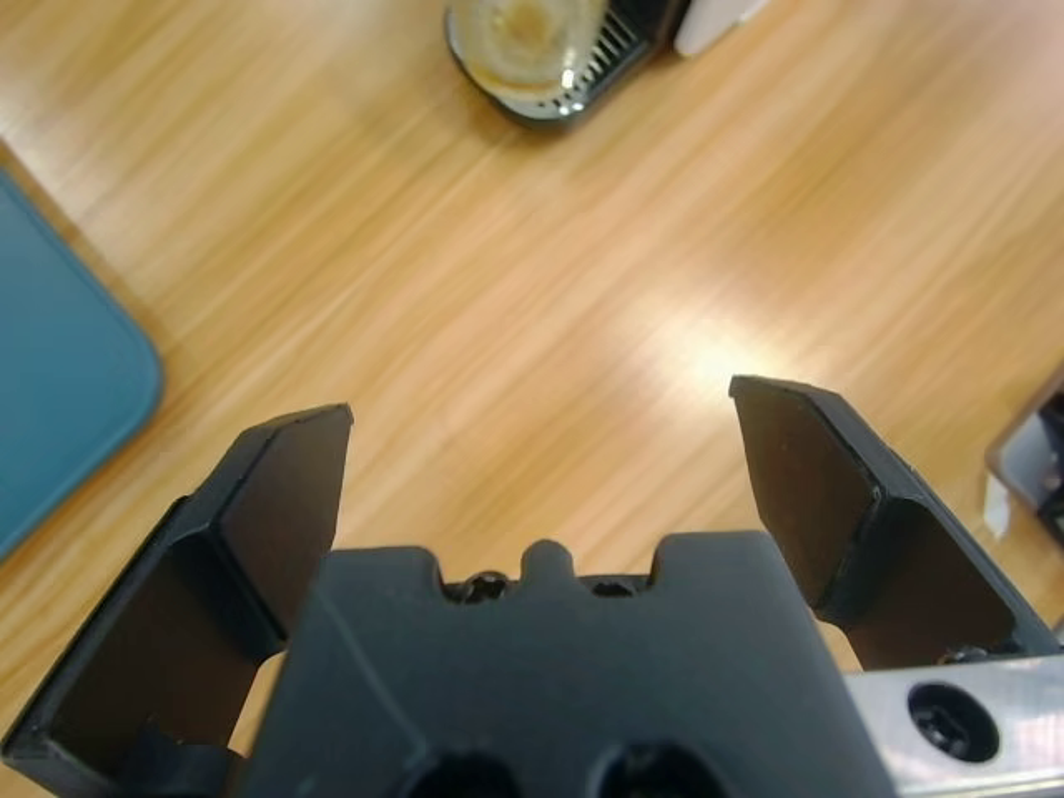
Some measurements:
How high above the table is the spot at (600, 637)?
21.3 centimetres
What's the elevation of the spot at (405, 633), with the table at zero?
21.1 centimetres
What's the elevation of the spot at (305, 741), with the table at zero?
21.8 centimetres
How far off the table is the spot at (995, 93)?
0.0 centimetres
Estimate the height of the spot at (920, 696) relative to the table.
21.5 centimetres
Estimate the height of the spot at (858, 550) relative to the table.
18.6 centimetres
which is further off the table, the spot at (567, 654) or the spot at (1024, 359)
the spot at (567, 654)
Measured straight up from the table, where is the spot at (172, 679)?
19.1 centimetres
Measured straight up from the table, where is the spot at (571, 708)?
21.8 centimetres
